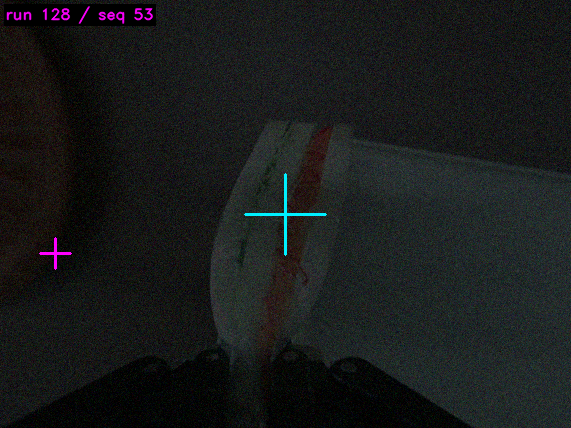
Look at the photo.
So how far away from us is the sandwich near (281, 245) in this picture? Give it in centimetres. 13.2
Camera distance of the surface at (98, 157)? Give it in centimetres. 28.2
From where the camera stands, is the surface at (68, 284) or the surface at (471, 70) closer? surface at (471, 70)
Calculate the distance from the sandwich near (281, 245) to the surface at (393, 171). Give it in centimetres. 16.5
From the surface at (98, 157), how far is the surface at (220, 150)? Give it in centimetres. 10.2
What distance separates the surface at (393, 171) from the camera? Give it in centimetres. 26.6
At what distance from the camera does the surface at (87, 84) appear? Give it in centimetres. 26.9
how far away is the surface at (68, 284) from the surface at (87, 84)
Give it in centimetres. 17.7
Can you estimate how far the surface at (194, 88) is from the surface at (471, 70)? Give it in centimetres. 20.6
